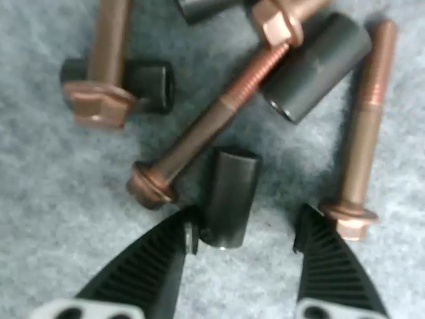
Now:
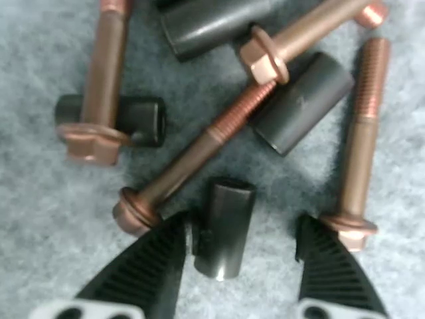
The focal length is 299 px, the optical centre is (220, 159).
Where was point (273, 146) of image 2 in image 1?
[287, 112]
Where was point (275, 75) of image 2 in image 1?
[289, 35]
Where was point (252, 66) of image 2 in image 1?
[265, 25]
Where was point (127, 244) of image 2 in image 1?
[136, 213]
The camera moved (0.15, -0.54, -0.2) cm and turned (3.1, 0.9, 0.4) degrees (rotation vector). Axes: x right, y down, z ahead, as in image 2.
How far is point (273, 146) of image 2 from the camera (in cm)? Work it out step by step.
Same point in image 1: (287, 112)
Lens distortion: small
Without the rotation = (287, 112) rotated by (-3.1, -0.9, -0.4) degrees = (281, 128)
Disparity in y = 128 - 146 = -18 px
Pixels from centre = 128 - 159 = -31 px
Depth = (focal length * move down - pixels from centre * move ahead) / disparity = (299 * (-0.54) - (-31) * (-0.2)) / (-18) = (-161.46 - 6.2) / (-18) = -167.66 / (-18) = 9.3 cm
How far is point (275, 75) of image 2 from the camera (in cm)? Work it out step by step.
Same point in image 1: (289, 35)
Lens distortion: small
Without the rotation = (289, 35) rotated by (-3.1, -0.9, -0.4) degrees = (282, 54)
Disparity in y = 54 - 75 = -21 px
Pixels from centre = 54 - 159 = -105 px
Depth = (focal length * move down - pixels from centre * move ahead) / disparity = (299 * (-0.54) - (-105) * (-0.2)) / (-21) = (-161.46 - 21) / (-21) = -182.46 / (-21) = 8.7 cm
